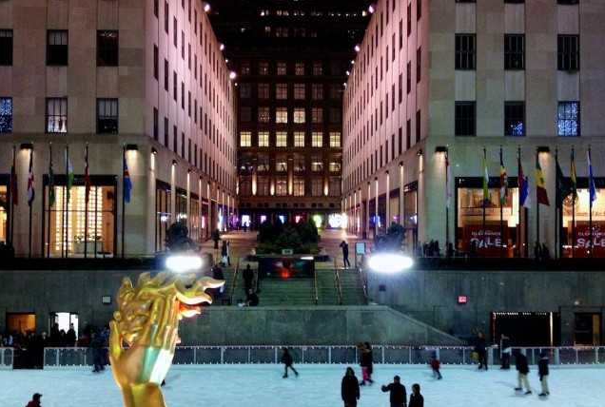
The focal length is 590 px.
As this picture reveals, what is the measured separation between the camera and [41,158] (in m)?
33.8

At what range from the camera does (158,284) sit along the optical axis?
8.23 metres

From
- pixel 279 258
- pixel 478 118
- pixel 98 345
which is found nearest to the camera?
pixel 98 345

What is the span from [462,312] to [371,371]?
924 cm

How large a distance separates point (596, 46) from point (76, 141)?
31038mm

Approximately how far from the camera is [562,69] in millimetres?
35125

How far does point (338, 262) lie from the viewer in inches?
1335

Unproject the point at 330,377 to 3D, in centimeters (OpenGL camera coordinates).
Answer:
(94, -584, -1991)

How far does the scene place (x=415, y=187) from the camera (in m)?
38.0

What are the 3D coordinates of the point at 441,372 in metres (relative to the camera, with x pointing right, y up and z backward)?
(4.88, -5.91, -20.72)

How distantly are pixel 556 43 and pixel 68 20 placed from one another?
28.5 metres

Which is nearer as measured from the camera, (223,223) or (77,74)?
(77,74)

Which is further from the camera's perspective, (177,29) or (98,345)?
(177,29)

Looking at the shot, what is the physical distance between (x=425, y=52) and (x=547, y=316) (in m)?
17.2

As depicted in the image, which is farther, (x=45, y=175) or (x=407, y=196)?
(x=407, y=196)

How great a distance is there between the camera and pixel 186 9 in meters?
49.8

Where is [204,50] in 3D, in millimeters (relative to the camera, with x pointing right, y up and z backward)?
(-10103, 15668, -60750)

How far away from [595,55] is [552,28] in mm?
3043

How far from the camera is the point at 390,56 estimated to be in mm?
49844

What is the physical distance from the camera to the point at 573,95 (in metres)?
35.1

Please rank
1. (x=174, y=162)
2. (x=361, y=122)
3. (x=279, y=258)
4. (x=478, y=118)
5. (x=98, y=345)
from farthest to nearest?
(x=361, y=122) > (x=174, y=162) > (x=478, y=118) > (x=279, y=258) > (x=98, y=345)

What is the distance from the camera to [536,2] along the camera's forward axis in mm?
35156

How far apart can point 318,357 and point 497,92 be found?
21.3 m
